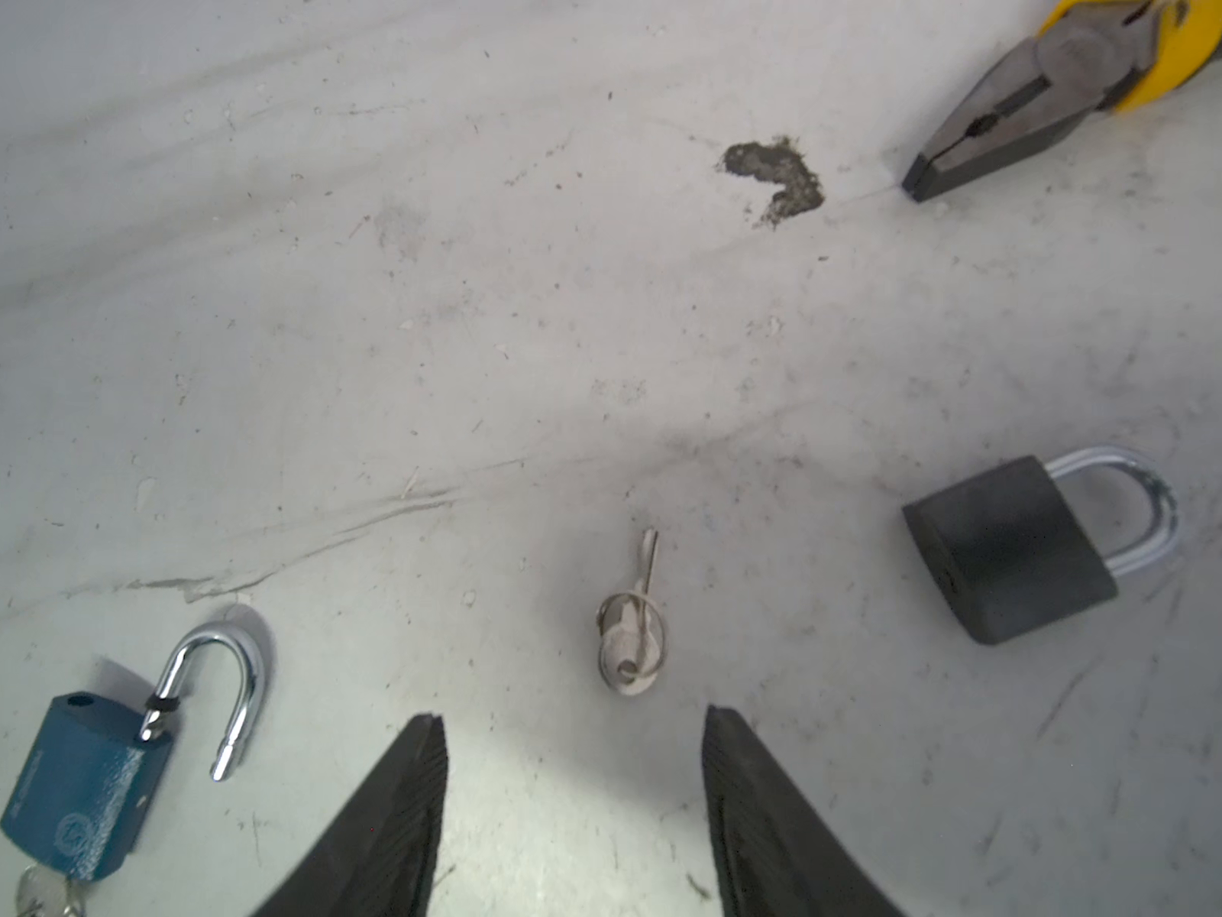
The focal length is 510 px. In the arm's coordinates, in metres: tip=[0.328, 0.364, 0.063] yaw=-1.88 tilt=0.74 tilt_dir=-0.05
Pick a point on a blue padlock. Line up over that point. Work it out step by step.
Blue padlock: at (71, 819)
Where the gripper would land: (600, 690)
Error right in the picture ≈ -0.148 m
Error up in the picture ≈ -0.034 m
Picture right, in the arm's axes = (cos(yaw), sin(yaw)) = (cos(-1.88), sin(-1.88)) = (-0.304, -0.953)
Picture up, in the arm's axes = (-sin(yaw), cos(yaw)) = (0.953, -0.304)
Move = error right × picture right + error up × picture up = -0.148 × (-0.304, -0.953) + (-0.034) × (0.953, -0.304) = (0.013, 0.151) m
New position = tip + move = (0.328, 0.364) + (0.013, 0.151) = (0.341, 0.515) m
Distance to move = √(0.013² + 0.151²) = 0.152 m
Lined up before the move (within 0.02 m)? 0.152 ≥ 0.02, so no
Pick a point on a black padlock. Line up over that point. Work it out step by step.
Black padlock: at (1018, 568)
Where the gripper would land: (600, 690)
Error right in the picture ≈ 0.094 m
Error up in the picture ≈ 0.028 m
Picture right, in the arm's axes = (cos(yaw), sin(yaw)) = (cos(-1.88), sin(-1.88)) = (-0.304, -0.953)
Picture up, in the arm's axes = (-sin(yaw), cos(yaw)) = (0.953, -0.304)
Move = error right × picture right + error up × picture up = 0.094 × (-0.304, -0.953) + 0.028 × (0.953, -0.304) = (-0.002, -0.098) m
New position = tip + move = (0.328, 0.364) + (-0.002, -0.098) = (0.326, 0.266) m
Distance to move = √((-0.002)² + (-0.098)²) = 0.098 m
Lined up before the move (within 0.02 m)? 0.098 ≥ 0.02, so no
